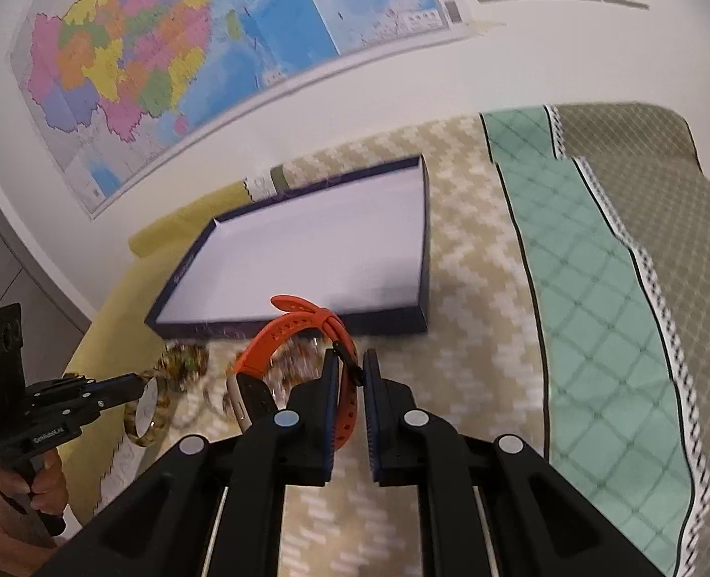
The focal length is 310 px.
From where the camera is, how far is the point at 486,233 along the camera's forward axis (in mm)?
225

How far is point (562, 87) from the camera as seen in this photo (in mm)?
247

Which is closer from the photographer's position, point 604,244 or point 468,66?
point 604,244

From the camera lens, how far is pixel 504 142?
0.303 meters

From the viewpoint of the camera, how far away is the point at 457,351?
17.5 cm

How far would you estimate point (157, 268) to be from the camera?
0.475 meters

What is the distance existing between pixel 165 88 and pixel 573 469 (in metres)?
0.610

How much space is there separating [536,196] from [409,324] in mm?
169

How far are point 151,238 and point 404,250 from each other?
58.3 cm

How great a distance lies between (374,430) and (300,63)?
39.7 centimetres

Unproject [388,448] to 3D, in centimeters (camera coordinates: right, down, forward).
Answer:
(0.9, 4.1, 7.2)

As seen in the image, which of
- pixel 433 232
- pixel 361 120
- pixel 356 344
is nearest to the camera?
pixel 356 344

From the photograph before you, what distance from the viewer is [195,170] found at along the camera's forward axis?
1.491ft

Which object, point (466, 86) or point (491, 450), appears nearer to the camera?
point (491, 450)

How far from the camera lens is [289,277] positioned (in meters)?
0.284

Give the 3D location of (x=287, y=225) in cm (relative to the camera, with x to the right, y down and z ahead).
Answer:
(-7.9, -7.3, 34.7)

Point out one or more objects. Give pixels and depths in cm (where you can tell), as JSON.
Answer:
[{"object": "orange watch", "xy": [285, 329], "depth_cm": 14.7}, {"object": "map", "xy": [170, 59], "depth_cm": 29.8}, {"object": "bangle", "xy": [153, 423]}, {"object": "teal diamond-patterned strip", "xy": [596, 310], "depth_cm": 14.7}]

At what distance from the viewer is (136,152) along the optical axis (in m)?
0.436
